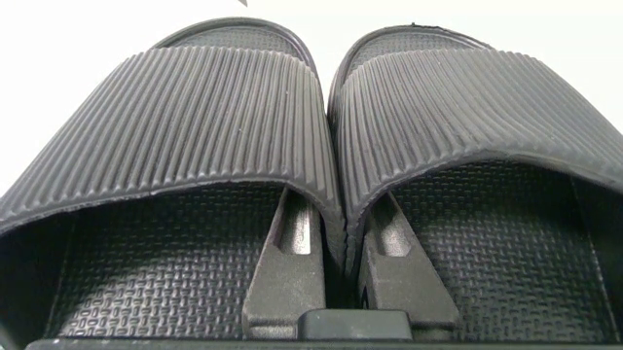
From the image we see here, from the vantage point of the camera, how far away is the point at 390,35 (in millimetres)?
148

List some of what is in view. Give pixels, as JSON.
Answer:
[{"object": "black slippers", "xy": [224, 117]}]

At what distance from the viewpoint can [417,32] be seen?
0.152 metres
